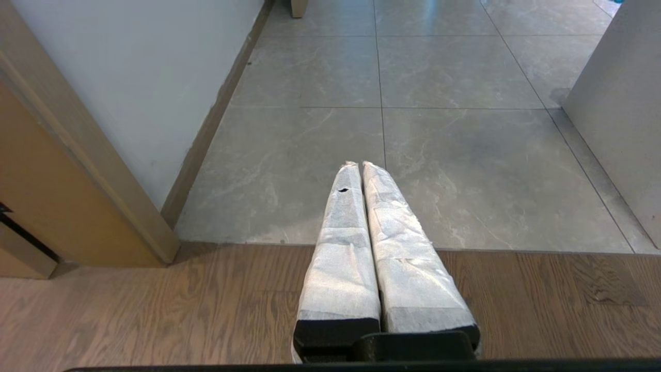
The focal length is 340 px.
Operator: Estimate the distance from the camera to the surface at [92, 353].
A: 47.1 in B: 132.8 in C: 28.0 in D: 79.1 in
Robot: C
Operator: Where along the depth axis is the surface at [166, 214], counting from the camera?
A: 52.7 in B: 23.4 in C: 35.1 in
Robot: C
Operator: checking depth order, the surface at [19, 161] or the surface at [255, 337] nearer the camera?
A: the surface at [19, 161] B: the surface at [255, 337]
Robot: A
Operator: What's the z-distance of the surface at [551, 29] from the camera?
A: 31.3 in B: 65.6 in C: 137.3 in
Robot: B
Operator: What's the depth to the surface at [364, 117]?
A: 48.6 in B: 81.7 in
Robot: A
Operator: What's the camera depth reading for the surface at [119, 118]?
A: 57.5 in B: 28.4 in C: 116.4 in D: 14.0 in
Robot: B
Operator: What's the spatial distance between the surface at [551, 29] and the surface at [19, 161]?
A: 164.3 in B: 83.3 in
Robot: B
